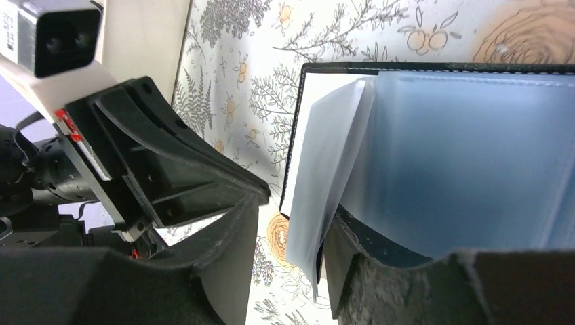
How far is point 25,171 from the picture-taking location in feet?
0.69

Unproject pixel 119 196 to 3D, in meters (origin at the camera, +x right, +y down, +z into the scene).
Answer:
(-0.114, 0.021, 0.195)

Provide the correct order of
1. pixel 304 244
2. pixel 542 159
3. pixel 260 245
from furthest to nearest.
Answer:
pixel 260 245
pixel 304 244
pixel 542 159

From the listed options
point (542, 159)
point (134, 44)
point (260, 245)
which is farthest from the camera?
point (134, 44)

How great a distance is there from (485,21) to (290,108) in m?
0.12

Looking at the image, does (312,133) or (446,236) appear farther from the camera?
(312,133)

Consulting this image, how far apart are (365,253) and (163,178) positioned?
0.559 ft

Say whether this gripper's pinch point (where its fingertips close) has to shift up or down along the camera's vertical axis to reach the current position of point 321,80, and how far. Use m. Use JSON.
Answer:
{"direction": "up", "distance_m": 0.067}

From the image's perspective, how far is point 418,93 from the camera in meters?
0.12

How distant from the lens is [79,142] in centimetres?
17.3

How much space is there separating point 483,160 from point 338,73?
82 millimetres

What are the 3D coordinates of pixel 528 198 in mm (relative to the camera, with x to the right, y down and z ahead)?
(82, 11, 99)

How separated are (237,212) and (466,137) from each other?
0.299 feet

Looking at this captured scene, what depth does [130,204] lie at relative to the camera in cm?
20.1

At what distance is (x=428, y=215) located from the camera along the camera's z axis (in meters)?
0.12

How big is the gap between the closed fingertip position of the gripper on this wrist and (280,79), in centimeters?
10.4

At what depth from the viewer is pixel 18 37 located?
151 millimetres

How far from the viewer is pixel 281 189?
0.22 m

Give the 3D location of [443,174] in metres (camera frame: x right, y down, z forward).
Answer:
(0.060, 0.003, 0.114)

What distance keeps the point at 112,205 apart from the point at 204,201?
0.193ft

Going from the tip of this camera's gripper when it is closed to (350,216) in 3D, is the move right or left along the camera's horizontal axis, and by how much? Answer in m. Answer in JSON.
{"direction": "right", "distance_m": 0.024}

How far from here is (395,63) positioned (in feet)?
0.46

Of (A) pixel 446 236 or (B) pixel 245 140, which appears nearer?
(A) pixel 446 236

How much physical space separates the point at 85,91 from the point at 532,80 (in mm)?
228

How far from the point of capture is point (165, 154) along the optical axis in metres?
0.18

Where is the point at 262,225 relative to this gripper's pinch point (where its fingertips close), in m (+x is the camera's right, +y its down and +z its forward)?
(-0.022, 0.030, 0.087)

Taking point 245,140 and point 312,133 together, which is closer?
point 312,133
